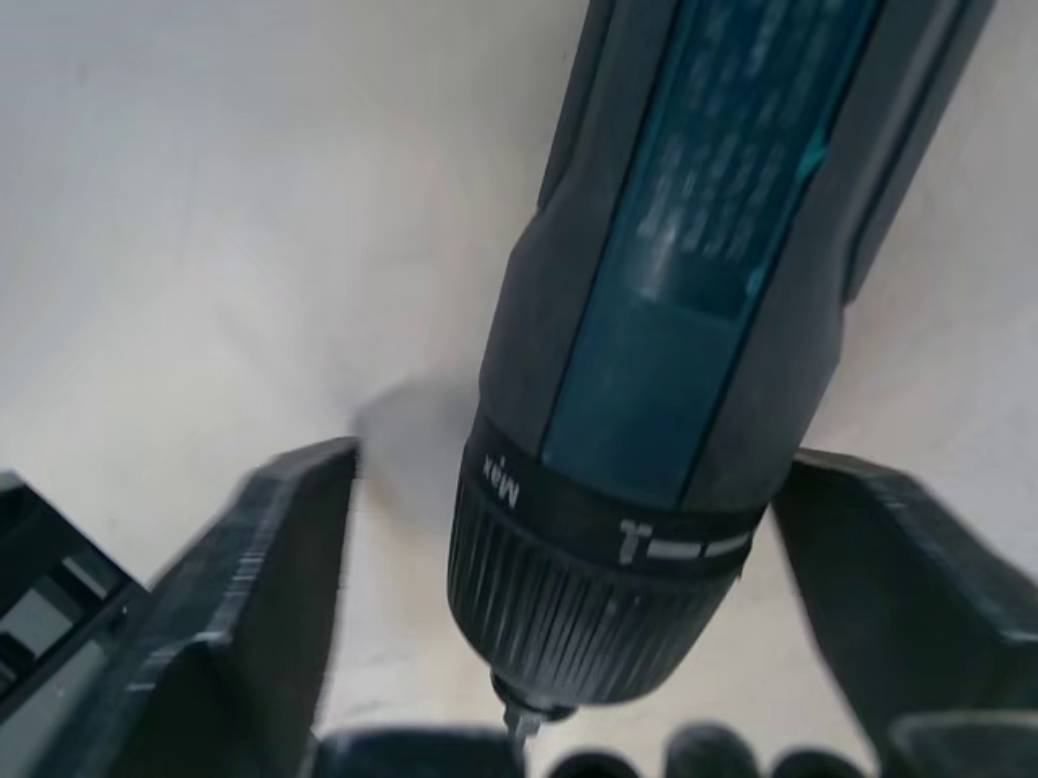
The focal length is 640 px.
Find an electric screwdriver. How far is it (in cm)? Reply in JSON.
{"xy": [740, 141], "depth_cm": 5.7}
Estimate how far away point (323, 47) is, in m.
0.080
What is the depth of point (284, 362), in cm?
9.9
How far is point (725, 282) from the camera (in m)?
0.060
